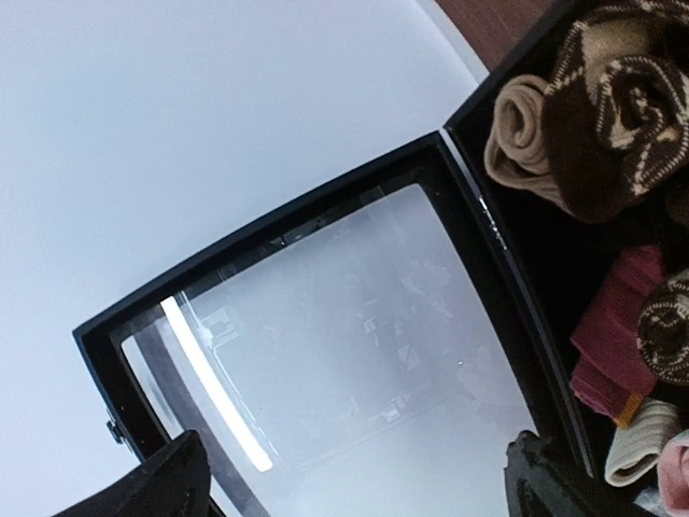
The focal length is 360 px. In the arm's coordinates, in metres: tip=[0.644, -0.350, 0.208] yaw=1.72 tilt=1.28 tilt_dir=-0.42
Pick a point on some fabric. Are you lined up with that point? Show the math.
Fabric: pixel (663, 322)
Where the gripper would land if lowered straight down: (665, 234)
Gap right in the image ≈ 0.019 m
Gap up in the image ≈ 0.013 m, after correcting for the viewing angle (in raw pixels, the point is below the landing spot)
Image right, in the arm's axes = (cos(yaw), sin(yaw)) = (cos(1.72), sin(1.72)) = (-0.149, 0.989)
Image up, in the arm's axes = (-sin(yaw), cos(yaw)) = (-0.989, -0.149)
Move = gap right × image right + gap up × image up = 0.019 × (-0.149, 0.989) + 0.013 × (-0.989, -0.149) = (-0.016, 0.017) m
Goal = tip + move = (0.644, -0.350) + (-0.016, 0.017) = (0.628, -0.333) m
Length of the move = √((-0.016)² + 0.017²) = 0.023 m
Lined up (within 0.02 m)? 0.023 ≥ 0.02, so no
